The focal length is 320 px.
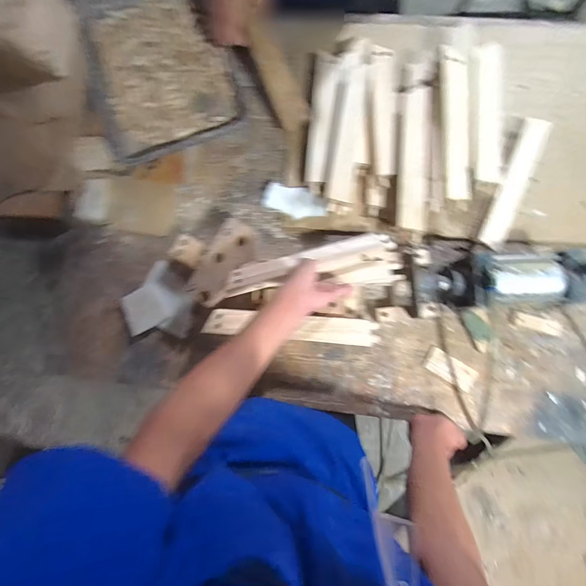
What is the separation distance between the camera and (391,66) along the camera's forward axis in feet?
2.186

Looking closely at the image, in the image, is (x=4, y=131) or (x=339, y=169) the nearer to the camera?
(x=339, y=169)

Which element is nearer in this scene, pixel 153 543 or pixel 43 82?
pixel 153 543

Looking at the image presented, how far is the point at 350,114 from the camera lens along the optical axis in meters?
0.642

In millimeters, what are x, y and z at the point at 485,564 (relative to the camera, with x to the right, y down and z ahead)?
(717, 1010, 1185)

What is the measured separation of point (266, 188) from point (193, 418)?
0.485 m

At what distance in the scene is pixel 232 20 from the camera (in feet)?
2.027

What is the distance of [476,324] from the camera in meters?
0.611

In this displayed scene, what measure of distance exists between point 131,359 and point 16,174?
1484mm

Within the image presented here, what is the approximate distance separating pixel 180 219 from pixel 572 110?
2.744 feet

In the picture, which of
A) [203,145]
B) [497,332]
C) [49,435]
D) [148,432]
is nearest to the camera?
[148,432]

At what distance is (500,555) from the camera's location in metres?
1.181

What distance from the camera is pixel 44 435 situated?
1.351 metres

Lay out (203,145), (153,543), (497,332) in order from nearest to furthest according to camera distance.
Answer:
(153,543) < (497,332) < (203,145)

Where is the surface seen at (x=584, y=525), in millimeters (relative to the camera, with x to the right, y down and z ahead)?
(1064, 848, 1160)

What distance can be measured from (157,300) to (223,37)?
1.777ft

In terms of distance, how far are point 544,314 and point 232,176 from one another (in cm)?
69.5

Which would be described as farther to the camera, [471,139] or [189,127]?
[189,127]

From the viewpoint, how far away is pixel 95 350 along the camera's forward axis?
2.179 ft

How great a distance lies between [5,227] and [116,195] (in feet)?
4.121

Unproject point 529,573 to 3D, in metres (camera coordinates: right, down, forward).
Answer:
(0.865, 1.024, 1.163)

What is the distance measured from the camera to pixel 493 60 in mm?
642

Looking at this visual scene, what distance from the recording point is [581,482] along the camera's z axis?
1156 mm
